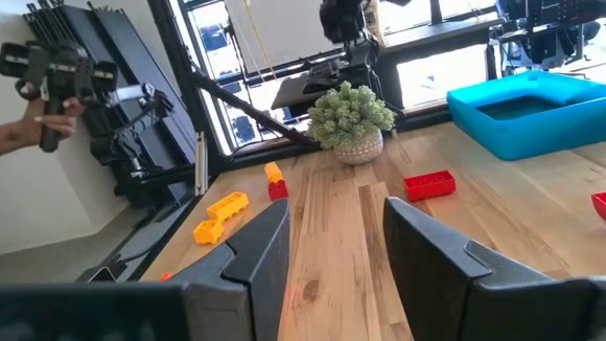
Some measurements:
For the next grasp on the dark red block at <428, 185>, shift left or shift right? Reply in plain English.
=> Relative to the end effector, the dark red block at <428, 185> falls on the right.
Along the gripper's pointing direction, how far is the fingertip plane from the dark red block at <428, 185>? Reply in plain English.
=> Moving straight along its axis, the tool tip reaches the level of the dark red block at <428, 185> after 324 millimeters.
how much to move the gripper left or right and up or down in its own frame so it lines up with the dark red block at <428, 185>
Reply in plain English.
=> To center the dark red block at <428, 185> on the tool axis, the gripper moves 155 millimeters to the right and 147 millimeters down.
